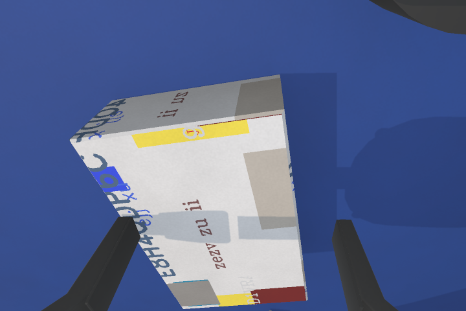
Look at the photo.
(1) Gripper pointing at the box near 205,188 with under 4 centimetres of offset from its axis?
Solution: yes
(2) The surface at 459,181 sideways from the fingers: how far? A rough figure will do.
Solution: right: 10 centimetres
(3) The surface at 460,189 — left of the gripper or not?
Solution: no
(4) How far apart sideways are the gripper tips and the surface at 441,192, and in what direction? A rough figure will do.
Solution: right: 9 centimetres
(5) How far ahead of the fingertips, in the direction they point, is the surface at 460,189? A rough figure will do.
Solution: approx. 3 centimetres
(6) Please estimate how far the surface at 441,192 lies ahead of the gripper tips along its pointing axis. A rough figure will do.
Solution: approx. 3 centimetres
